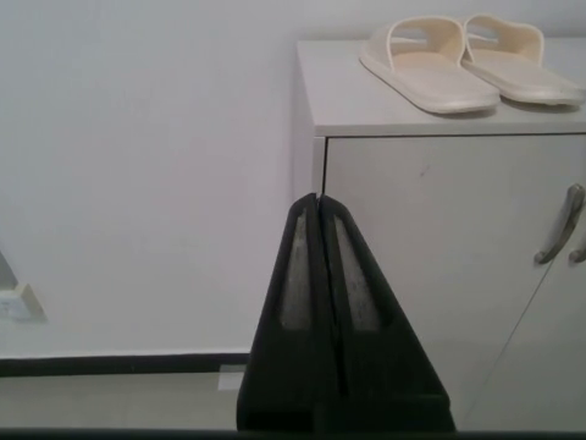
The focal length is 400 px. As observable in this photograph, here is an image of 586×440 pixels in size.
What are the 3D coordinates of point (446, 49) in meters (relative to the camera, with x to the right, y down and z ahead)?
(0.137, -0.153, 0.358)

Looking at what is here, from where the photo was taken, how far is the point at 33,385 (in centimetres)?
77.0

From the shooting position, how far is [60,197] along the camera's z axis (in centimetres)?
56.4

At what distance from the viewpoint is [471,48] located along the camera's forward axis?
368mm

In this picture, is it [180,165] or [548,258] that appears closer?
[548,258]

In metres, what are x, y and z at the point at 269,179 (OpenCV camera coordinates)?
(-0.035, -0.059, 0.569)

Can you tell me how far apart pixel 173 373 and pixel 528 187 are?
734mm

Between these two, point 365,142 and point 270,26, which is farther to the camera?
point 270,26

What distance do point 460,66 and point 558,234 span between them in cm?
16.6

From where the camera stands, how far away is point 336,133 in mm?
269

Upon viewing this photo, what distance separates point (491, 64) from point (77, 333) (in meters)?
0.771

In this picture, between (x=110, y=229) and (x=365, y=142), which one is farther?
(x=110, y=229)

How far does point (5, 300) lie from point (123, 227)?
0.821ft

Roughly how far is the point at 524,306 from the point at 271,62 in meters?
0.392

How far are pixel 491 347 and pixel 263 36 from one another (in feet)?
1.463

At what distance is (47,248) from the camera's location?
613 mm

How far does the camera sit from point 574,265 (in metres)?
0.373

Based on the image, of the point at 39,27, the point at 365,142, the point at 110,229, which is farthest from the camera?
the point at 110,229

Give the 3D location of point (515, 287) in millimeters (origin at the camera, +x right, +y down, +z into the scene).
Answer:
(215, 66, 385)

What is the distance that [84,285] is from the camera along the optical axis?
0.660 m

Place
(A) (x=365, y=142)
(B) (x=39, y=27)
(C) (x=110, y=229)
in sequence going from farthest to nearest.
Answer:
(C) (x=110, y=229)
(B) (x=39, y=27)
(A) (x=365, y=142)

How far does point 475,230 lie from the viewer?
335mm

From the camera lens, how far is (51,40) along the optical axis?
454mm
